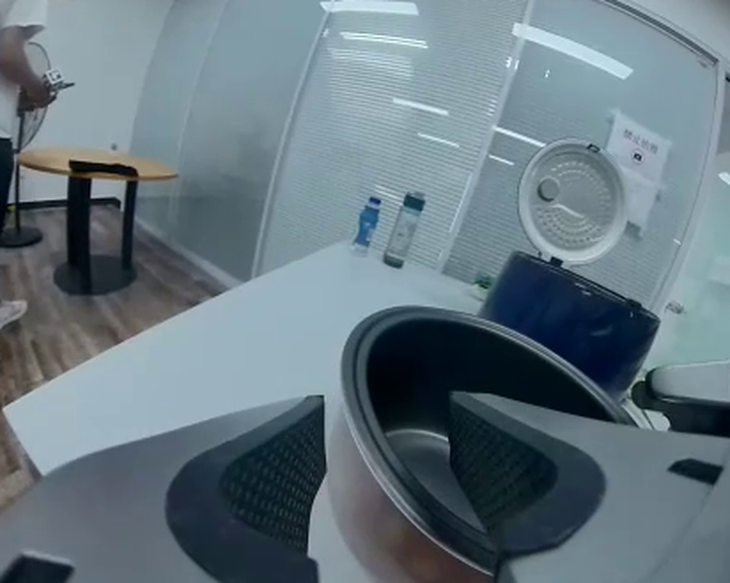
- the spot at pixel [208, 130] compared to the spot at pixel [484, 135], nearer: The spot at pixel [484, 135].
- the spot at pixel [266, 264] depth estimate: 169 centimetres.
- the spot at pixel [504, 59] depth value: 89 centimetres.
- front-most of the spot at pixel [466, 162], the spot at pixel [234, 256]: The spot at pixel [466, 162].
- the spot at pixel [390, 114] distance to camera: 117 centimetres.
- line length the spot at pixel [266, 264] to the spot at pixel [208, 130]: 114 centimetres.
